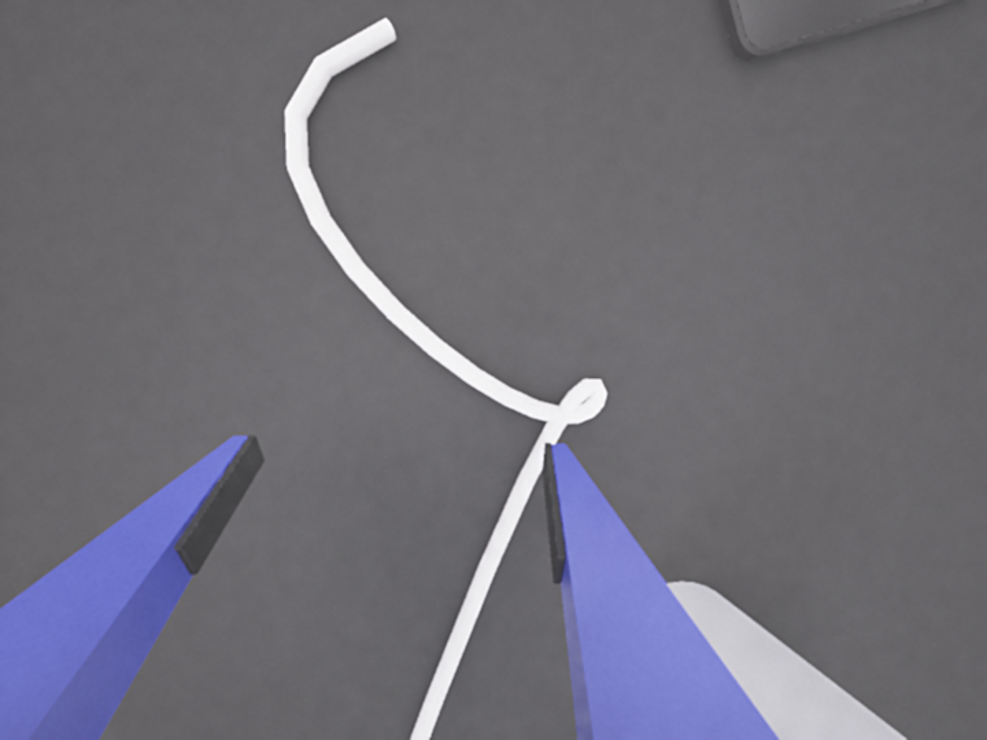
Before grasping the spot at pixel (769, 374), should you move the gripper right?
1. No
2. Yes
-> 2
Is the spot at pixel (262, 69) less than 3 in from where the fingers end?
1. Yes
2. No
-> 2
How big is the sideways gap from the hand to the spot at pixel (132, 329), and which way?
1. right 4 in
2. left 4 in
-> 2
